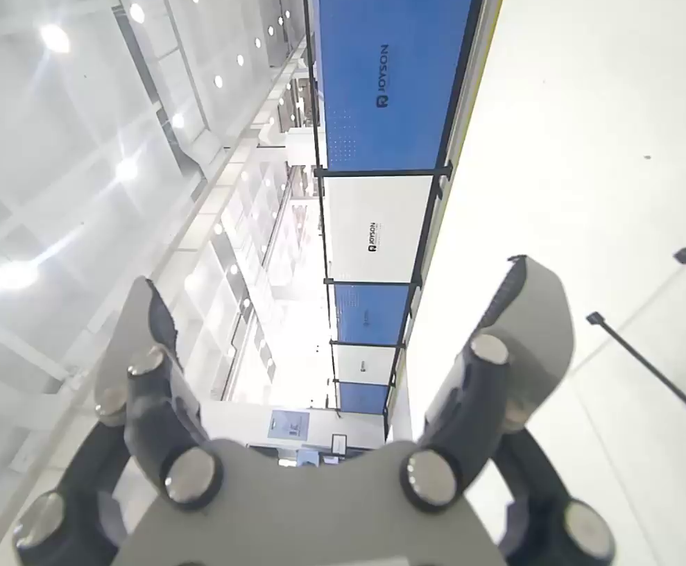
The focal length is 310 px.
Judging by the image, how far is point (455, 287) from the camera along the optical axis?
1.698ft

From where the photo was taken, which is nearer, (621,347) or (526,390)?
(526,390)

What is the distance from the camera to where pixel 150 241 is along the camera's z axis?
3318 mm

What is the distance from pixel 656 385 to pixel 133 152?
3.963 meters

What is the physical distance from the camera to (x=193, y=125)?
12.456 ft

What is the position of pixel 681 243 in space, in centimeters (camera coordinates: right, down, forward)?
(15.8, -2.0, 14.6)

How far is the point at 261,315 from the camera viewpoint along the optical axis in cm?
517.6

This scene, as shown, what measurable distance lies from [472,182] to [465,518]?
443 millimetres

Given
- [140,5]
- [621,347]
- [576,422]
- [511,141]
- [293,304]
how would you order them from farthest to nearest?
1. [293,304]
2. [140,5]
3. [511,141]
4. [576,422]
5. [621,347]

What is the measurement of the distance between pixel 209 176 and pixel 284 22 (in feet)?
12.058

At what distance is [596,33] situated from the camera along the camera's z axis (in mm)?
186

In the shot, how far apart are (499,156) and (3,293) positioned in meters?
3.209

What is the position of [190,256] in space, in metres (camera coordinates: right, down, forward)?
(-1.809, -0.335, 3.596)

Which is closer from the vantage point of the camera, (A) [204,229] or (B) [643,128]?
(B) [643,128]

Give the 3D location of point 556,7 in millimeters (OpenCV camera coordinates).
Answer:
(165, -214, 223)

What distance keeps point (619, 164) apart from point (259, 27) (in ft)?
20.207

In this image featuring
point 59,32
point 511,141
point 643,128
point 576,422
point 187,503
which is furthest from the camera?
point 59,32

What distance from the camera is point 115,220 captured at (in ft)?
9.605

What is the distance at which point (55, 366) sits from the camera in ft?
8.270

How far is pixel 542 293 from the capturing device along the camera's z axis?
0.089 m

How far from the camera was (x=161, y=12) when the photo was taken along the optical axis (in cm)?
318.1

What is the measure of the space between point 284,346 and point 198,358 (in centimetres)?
148.0

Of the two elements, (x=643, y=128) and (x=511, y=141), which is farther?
(x=511, y=141)
